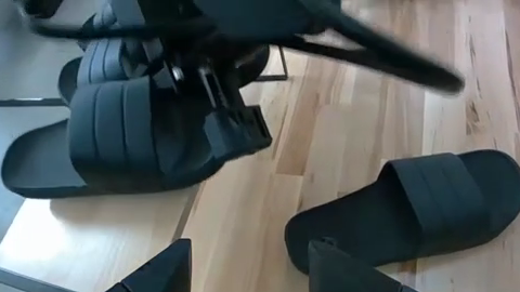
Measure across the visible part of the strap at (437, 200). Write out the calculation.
Real span ≈ 9.3 cm
Opposite edges: (415, 158), (461, 244)
Span in pixels = √((461 − 415)² + (244 − 158)²) = 98 px
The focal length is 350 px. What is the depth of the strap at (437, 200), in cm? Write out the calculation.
Depth = focal length × real span / span in pixels = 350 × 9.3 / 98 = 33.2 cm
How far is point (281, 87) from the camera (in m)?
0.560
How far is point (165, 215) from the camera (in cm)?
50.8
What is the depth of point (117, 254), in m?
0.502
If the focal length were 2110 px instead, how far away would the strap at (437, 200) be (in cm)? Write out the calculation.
Depth = focal length × real span / span in pixels = 2110 × 9.3 / 98 = 200.2 cm
